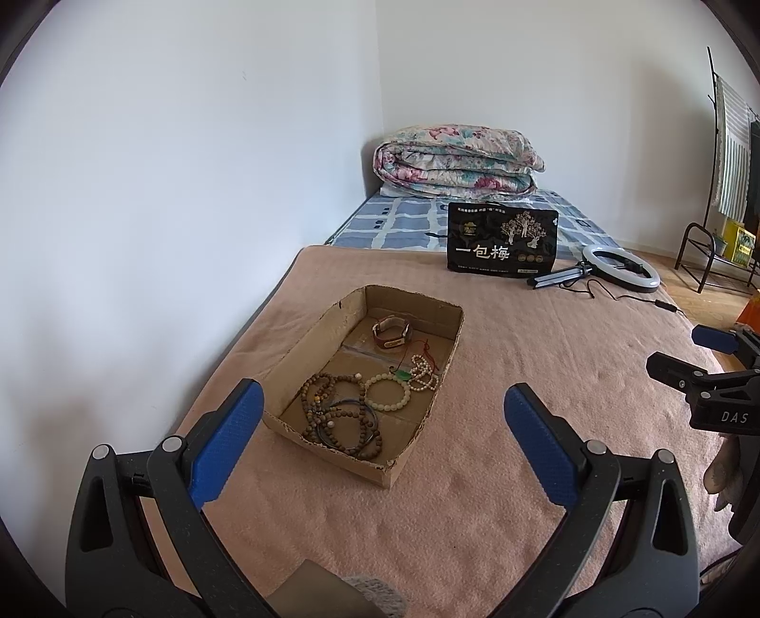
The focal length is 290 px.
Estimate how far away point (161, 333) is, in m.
0.31
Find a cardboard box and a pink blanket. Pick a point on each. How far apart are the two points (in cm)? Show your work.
Cardboard box: at (338, 344), depth ≈ 42.6 cm
Pink blanket: at (465, 518), depth ≈ 21.8 cm
Offset in the image plane ≈ 20.6 cm
Depth offset = 42.6 - 21.8 = 20.8 cm
Distance = sqrt(offset in the image plane^2 + depth offset^2) = sqrt(20.6^2 + 20.8^2) = 29.3 cm
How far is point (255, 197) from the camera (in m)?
0.50
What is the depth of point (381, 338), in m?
0.41
